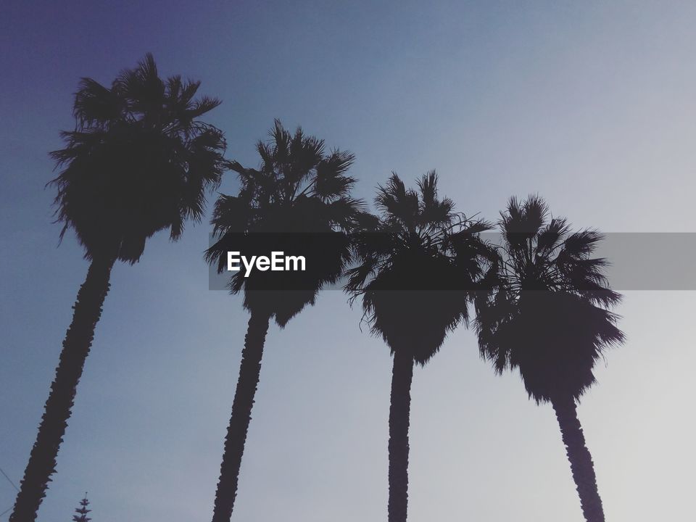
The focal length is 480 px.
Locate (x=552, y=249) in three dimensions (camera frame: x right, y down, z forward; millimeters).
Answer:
(7126, -416, 16545)

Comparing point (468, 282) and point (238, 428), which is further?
point (468, 282)

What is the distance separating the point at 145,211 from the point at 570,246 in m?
13.8

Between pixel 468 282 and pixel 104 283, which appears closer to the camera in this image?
pixel 104 283

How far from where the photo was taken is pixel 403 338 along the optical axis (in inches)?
569

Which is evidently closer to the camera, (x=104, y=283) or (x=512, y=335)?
(x=104, y=283)

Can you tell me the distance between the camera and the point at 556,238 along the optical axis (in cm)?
1656

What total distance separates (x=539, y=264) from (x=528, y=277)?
2.09ft

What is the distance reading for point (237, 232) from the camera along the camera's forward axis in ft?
50.4

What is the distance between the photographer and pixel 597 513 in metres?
12.4

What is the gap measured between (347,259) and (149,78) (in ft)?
27.9

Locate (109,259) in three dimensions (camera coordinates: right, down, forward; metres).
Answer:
(-6.62, -0.03, 13.20)

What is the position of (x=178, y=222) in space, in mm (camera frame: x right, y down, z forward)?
(-5248, -1203, 14767)

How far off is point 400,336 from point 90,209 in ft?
31.7

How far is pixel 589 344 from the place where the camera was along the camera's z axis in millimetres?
14099

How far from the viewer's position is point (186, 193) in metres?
14.6

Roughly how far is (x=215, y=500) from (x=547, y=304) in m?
11.1

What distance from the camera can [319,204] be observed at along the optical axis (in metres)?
16.3

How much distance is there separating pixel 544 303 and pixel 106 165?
45.0 feet

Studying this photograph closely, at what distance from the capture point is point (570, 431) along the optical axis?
44.2 ft

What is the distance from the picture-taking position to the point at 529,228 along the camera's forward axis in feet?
55.6
